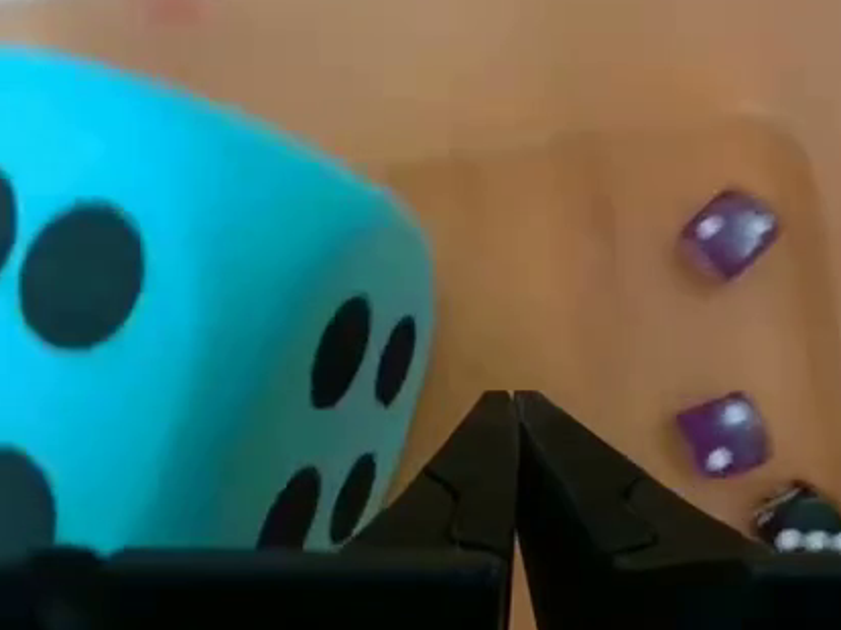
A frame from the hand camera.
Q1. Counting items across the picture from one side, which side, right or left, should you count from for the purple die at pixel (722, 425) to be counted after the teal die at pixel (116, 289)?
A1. left

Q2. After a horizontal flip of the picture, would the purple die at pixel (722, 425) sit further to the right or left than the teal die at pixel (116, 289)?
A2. left

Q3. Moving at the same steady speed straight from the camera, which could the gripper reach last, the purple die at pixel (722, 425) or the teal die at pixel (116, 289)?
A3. the purple die

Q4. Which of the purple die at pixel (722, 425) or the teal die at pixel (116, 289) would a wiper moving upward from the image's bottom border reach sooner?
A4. the purple die

